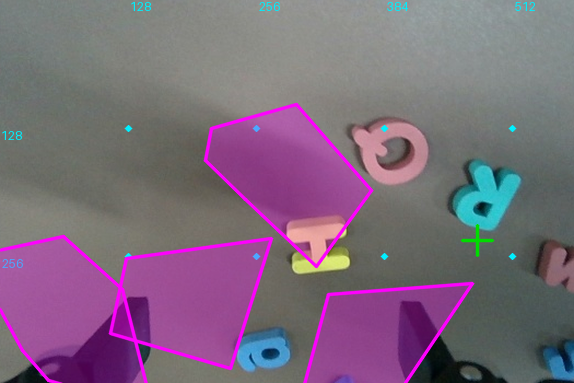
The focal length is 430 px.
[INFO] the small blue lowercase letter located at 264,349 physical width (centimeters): 3.4
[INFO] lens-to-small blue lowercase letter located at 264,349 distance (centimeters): 26.2
